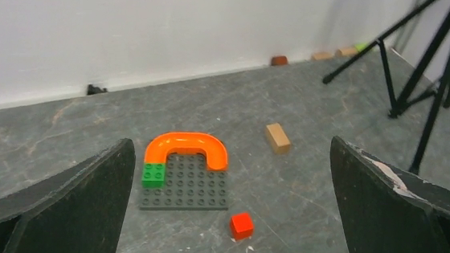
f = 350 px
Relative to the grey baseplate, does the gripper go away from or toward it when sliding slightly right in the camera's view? away from
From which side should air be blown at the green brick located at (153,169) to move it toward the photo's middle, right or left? left
